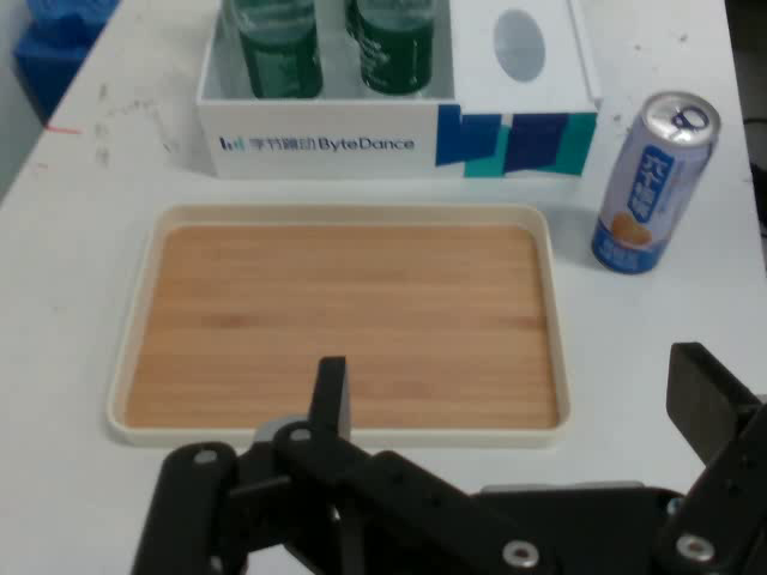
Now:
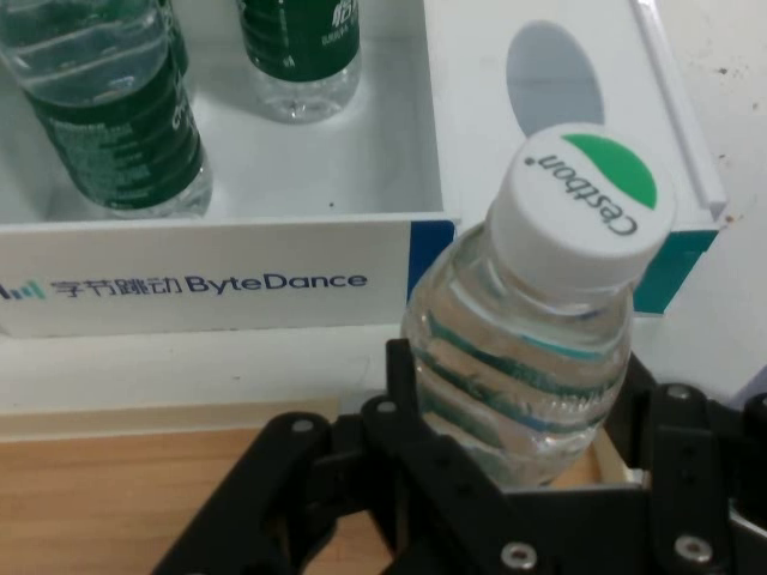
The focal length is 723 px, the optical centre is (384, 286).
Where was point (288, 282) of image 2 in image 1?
[372, 144]
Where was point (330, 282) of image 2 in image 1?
[394, 145]
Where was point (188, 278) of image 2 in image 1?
[320, 139]
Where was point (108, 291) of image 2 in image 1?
[278, 147]
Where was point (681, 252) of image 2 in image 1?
[580, 127]
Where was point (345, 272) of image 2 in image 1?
[403, 138]
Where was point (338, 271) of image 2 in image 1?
[399, 137]
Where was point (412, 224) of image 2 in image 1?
[439, 106]
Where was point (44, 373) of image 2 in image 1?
[236, 196]
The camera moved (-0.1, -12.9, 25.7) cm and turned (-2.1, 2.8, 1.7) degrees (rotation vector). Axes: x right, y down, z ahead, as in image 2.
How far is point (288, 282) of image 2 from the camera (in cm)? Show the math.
In image 1: (372, 144)
Lens distortion: small
Without the rotation = (372, 144) rotated by (2.1, -2.8, -1.7) degrees = (332, 117)
Parallax in y = 117 - 282 = -165 px
Pixels from centre = 117 - 286 = -169 px
Depth = (focal length · move down - pixels from centre · move ahead) / parallax = (723 · (-12.9) - (-169) · 25.7) / (-165) = (-9326.7 - (-4343.3)) / (-165) = -4983.4 / (-165) = 30.2 cm
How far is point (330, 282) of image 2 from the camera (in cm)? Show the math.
In image 1: (394, 145)
Lens distortion: small
Without the rotation = (394, 145) rotated by (2.1, -2.8, -1.7) degrees = (354, 117)
Parallax in y = 117 - 282 = -165 px
Pixels from centre = 117 - 286 = -169 px
Depth = (focal length · move down - pixels from centre · move ahead) / parallax = (723 · (-12.9) - (-169) · 25.7) / (-165) = (-9326.7 - (-4343.3)) / (-165) = -4983.4 / (-165) = 30.2 cm
